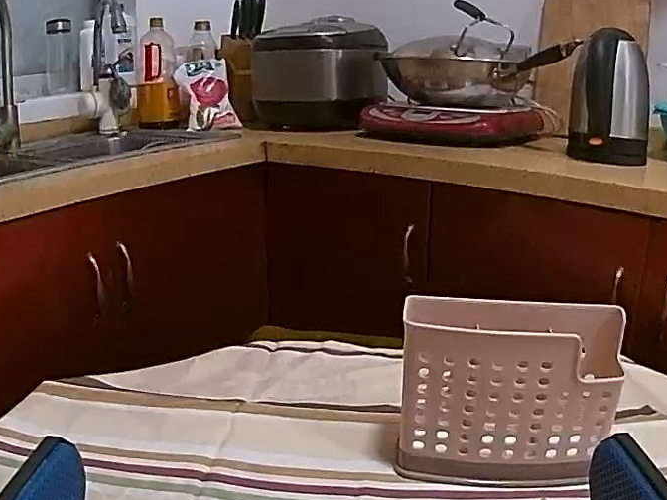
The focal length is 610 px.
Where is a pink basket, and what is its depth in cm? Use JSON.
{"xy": [512, 390], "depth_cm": 45.7}
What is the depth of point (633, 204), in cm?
78.5
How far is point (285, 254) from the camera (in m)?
1.208
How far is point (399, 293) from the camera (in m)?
1.072
